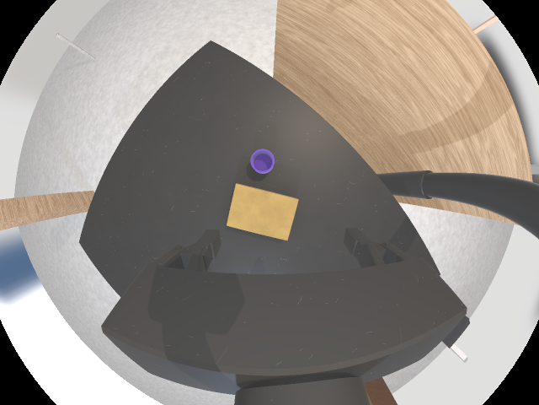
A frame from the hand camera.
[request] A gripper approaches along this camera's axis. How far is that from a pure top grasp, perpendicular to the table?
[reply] 5 deg
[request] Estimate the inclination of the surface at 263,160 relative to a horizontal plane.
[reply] 0 deg
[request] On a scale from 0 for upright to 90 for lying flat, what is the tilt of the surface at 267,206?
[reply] 90 deg
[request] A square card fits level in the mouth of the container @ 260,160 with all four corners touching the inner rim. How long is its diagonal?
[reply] 1.7 in
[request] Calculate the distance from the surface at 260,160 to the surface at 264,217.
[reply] 5.1 in
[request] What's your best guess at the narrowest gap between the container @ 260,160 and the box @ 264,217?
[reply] 1.4 in
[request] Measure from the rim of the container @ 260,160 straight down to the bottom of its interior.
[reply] 1.6 in
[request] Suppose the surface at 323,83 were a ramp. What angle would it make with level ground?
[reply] 90 deg
